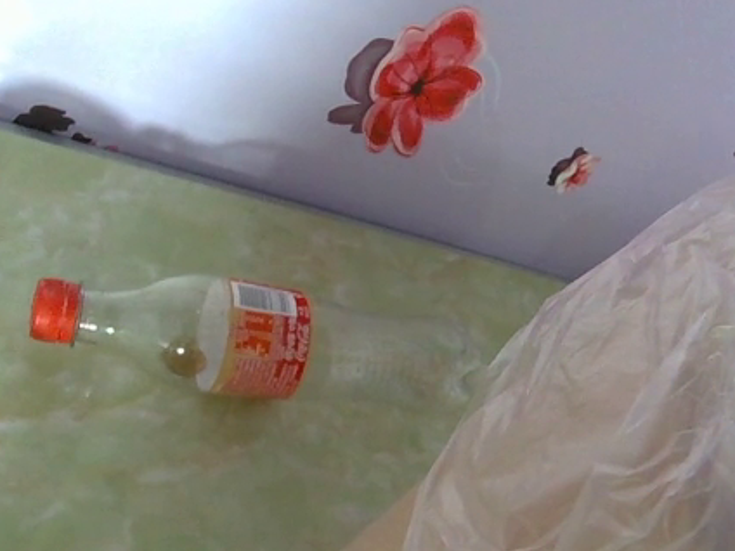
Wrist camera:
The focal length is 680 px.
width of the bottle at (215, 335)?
5.8cm
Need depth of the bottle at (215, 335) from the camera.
34.5cm
